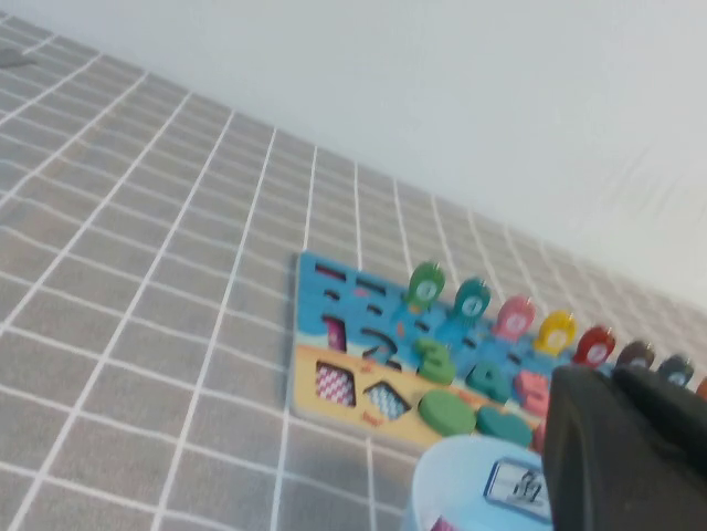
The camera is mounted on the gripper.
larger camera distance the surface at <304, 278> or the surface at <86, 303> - the surface at <304, 278>
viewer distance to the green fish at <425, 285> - 50 cm
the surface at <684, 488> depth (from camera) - 7 cm
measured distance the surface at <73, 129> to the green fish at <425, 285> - 30 cm
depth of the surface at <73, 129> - 54 cm
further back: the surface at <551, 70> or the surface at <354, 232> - the surface at <551, 70>
